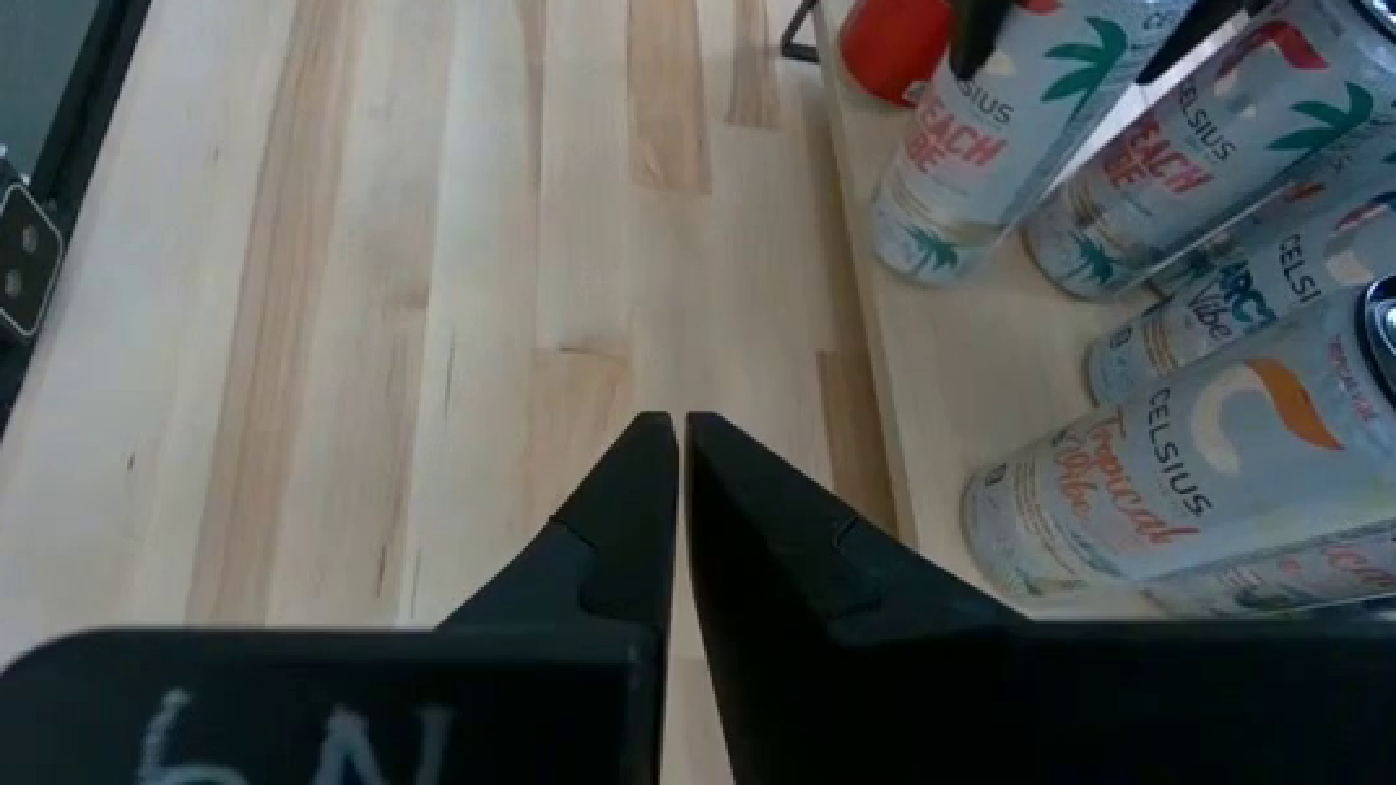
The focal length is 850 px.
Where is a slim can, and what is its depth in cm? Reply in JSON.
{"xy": [1332, 66], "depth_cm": 27.0}
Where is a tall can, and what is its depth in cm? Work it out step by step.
Location: (1280, 448)
Edges: (1195, 365), (1245, 557)
Size in the image = sqrt((1245 - 1195)**2 + (557 - 365)**2) = 198 px
Physical size ~ 5.2 cm
Distance = focal length * physical size / size in the image = 850 * 5.2 / 198 = 22.3 cm
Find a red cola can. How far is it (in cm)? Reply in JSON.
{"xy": [892, 40], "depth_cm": 38.7}
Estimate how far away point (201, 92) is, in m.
0.377
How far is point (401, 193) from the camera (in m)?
0.379
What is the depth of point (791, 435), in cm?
37.2
